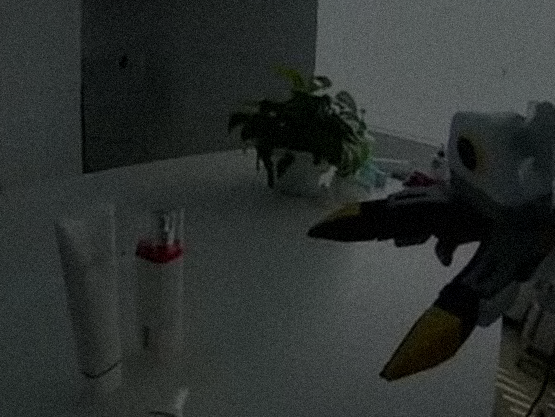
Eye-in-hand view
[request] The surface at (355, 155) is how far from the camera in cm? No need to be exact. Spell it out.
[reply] one hundred eight centimetres
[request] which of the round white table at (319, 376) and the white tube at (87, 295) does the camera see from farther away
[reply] the round white table
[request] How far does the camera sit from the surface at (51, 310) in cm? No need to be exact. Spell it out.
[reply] forty-three centimetres
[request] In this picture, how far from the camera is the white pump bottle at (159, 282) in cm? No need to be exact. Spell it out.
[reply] thirty-five centimetres
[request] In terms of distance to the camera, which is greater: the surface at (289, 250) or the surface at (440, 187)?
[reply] the surface at (289, 250)
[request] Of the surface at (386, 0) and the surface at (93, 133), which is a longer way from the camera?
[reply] the surface at (93, 133)
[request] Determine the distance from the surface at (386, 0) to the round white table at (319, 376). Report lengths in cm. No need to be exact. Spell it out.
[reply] two hundred fifty-five centimetres
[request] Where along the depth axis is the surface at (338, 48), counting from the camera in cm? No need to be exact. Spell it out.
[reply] two hundred fifty-five centimetres
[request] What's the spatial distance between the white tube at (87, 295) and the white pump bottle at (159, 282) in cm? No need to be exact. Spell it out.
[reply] nine centimetres
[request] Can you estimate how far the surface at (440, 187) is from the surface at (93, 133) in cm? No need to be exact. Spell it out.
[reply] four hundred centimetres
